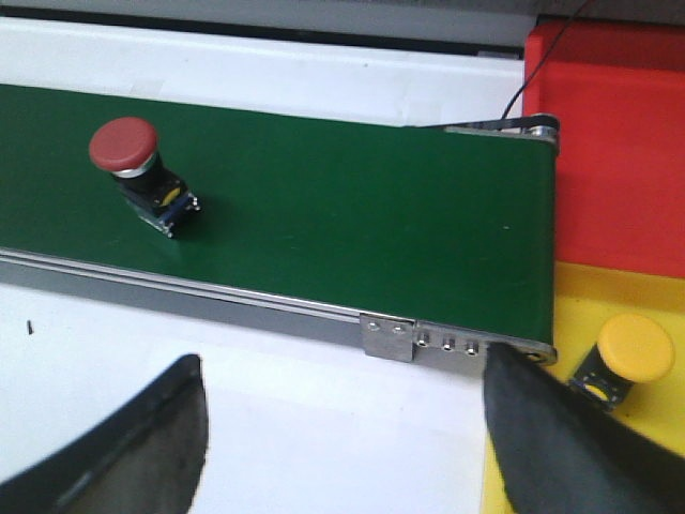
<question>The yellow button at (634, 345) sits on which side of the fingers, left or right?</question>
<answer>right</answer>
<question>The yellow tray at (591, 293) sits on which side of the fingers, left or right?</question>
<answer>right</answer>
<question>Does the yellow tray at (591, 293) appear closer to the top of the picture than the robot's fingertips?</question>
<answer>yes</answer>
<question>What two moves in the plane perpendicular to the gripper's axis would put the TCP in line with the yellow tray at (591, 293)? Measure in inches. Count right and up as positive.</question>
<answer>[6.8, -3.7]</answer>
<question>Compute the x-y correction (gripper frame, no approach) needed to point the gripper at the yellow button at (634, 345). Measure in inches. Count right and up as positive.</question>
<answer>[6.0, -3.1]</answer>
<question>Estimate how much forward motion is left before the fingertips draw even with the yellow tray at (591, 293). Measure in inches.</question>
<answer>9.5</answer>
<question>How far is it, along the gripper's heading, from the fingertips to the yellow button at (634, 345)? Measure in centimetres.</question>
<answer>15.0</answer>
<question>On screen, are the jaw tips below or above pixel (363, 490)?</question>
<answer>above</answer>
